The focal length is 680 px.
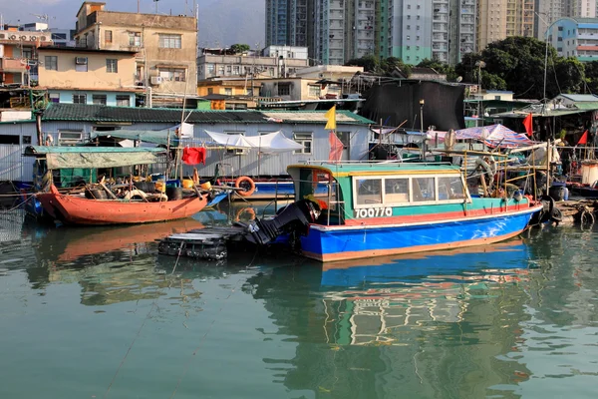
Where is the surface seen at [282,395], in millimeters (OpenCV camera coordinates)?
(-208, 2475, 8578)

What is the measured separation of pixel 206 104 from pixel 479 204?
2529 centimetres

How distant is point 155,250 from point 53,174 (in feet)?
29.8

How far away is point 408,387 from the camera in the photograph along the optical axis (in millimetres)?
8875

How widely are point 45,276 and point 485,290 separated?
924 cm

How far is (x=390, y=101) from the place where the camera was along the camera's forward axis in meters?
37.4

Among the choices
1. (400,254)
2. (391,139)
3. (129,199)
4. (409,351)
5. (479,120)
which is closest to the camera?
(409,351)

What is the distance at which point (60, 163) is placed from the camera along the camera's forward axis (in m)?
20.7

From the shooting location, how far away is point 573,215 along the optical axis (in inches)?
880

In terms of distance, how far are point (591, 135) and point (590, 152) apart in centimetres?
770

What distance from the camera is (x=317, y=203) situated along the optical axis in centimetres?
1573

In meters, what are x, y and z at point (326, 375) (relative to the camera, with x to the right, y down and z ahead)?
(0.37, 2.39, 9.23)

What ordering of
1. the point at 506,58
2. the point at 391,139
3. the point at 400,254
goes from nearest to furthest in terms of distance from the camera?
1. the point at 400,254
2. the point at 391,139
3. the point at 506,58

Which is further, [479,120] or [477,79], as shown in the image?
[477,79]

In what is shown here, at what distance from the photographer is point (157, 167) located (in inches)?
1121

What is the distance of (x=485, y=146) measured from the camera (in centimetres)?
2614

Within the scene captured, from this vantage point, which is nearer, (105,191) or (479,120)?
(105,191)

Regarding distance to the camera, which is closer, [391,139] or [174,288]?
[174,288]

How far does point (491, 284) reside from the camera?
1415 cm

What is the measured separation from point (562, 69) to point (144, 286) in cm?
5437

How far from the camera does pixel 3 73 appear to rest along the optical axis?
48750 mm

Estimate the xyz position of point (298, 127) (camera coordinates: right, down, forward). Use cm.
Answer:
(-2, -323, 3033)

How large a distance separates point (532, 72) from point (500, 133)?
3999cm
